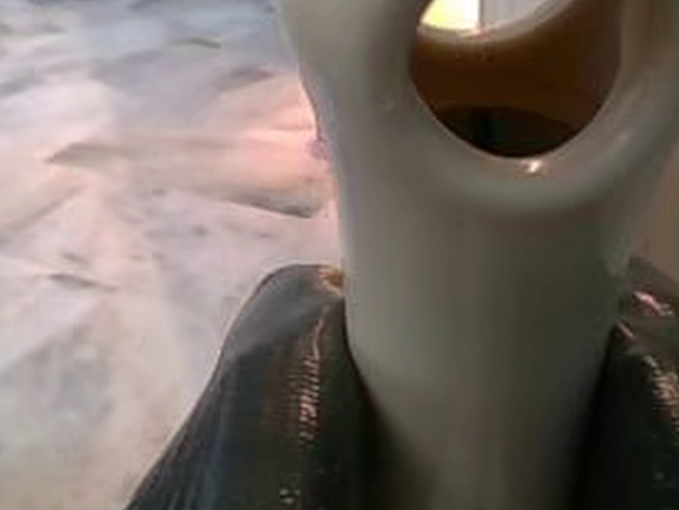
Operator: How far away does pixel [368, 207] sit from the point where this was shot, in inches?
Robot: Roughly 2.6 in from the viewpoint.
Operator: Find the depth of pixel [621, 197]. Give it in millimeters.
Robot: 63 mm, roughly.
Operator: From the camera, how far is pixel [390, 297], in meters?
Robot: The camera is 0.069 m from pixel [390, 297].
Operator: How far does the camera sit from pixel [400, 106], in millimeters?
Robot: Somewhere near 60 mm.
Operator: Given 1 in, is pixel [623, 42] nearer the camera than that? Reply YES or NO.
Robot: NO
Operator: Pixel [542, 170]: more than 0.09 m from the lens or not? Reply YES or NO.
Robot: NO
